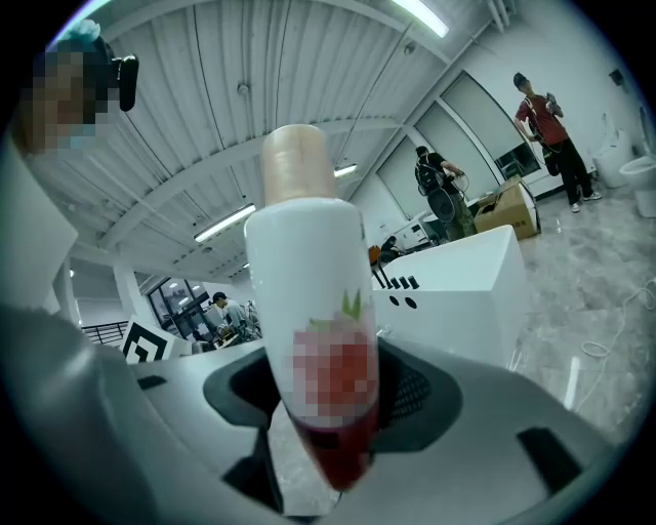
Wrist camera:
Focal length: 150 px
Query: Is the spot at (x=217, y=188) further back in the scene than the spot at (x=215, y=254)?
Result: No.
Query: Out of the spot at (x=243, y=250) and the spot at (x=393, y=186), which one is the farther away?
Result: The spot at (x=243, y=250).
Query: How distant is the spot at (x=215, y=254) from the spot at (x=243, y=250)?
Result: 1.06 metres.
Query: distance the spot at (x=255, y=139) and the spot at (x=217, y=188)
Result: 0.97 metres.
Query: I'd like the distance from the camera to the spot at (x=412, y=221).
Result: 3.58 metres.
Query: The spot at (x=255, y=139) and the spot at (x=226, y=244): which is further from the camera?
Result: The spot at (x=226, y=244).
